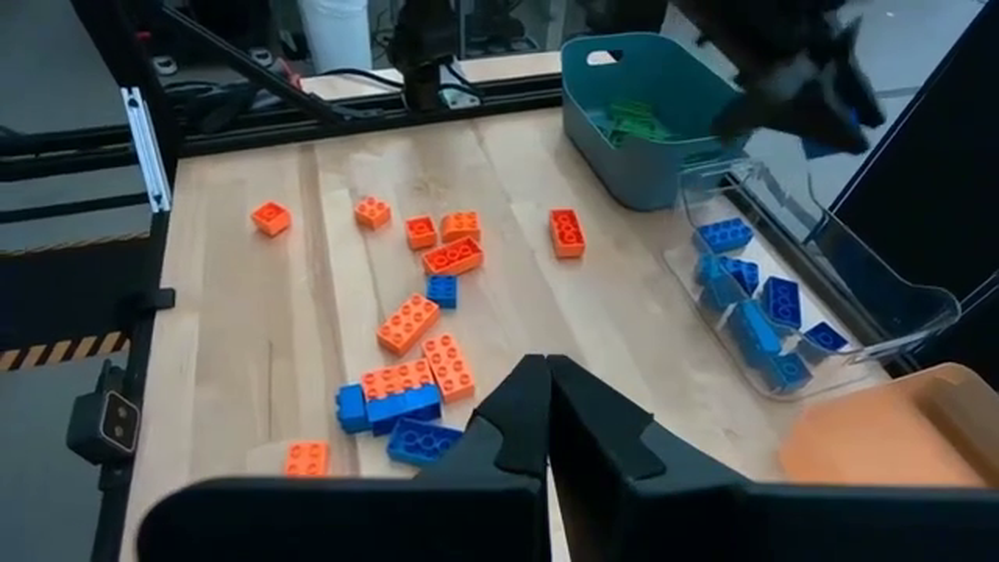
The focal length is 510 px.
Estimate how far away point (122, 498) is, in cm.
41.2
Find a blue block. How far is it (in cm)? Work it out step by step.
Position in the image: (422, 442)
Endpoints: (418, 466), (428, 423)
Size in pixels = sqrt((428 - 418)^2 + (466 - 423)^2) = 44 px
Real size ≈ 3.6 cm
Depth = focal length * real size / size in pixels = 510 * 3.6 / 44 = 41.7 cm
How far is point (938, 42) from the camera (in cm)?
297.1
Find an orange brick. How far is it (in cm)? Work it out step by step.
Position in the image: (411, 320)
Endpoints: (385, 348), (429, 301)
Size in pixels = sqrt((429 - 385)^2 + (348 - 301)^2) = 64 px
Real size ≈ 6.6 cm
Depth = focal length * real size / size in pixels = 510 * 6.6 / 64 = 52.6 cm
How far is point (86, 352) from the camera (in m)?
1.403
